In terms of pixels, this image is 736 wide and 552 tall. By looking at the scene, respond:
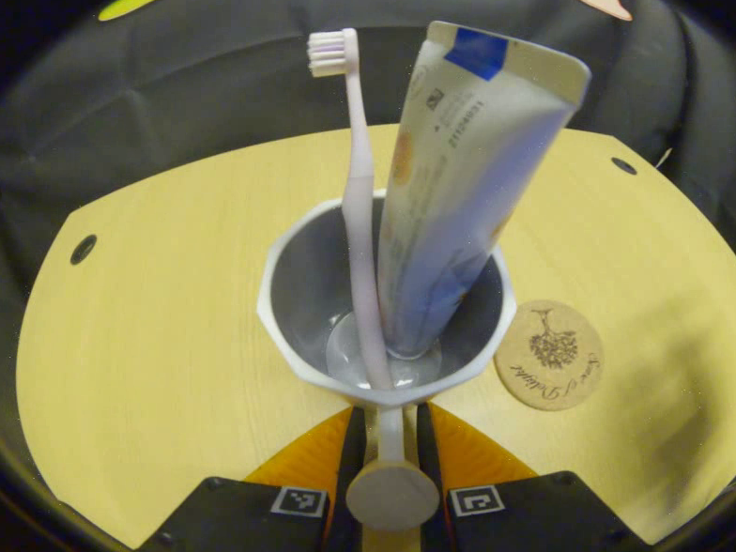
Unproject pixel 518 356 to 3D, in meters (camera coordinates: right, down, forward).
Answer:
(0.095, 0.057, 0.166)

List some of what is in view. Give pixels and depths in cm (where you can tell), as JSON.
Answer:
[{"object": "toothpaste", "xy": [456, 191]}, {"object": "cup", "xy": [386, 313]}, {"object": "coaster", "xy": [549, 356], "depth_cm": 16.3}, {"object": "toothbrush", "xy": [359, 220], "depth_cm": 9.9}]

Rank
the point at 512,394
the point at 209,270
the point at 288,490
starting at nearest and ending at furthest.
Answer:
the point at 288,490
the point at 512,394
the point at 209,270

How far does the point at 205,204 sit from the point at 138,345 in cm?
18.8

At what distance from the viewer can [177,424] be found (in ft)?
0.49

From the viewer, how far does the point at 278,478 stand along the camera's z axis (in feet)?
0.23

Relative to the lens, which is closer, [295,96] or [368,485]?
[368,485]

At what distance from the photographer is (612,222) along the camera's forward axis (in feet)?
0.81

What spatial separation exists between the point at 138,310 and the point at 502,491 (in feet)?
0.93

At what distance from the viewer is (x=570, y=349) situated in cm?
16.2

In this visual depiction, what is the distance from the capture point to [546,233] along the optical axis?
235 millimetres

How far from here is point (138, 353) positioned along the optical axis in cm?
18.0

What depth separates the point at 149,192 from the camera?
1.089 feet

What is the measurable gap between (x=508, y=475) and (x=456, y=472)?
0.02 metres

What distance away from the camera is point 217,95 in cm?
33.8

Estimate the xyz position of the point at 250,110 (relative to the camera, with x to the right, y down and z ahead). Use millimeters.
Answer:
(-188, -295, 378)

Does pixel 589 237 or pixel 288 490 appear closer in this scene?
pixel 288 490

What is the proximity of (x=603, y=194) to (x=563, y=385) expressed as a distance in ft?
0.94
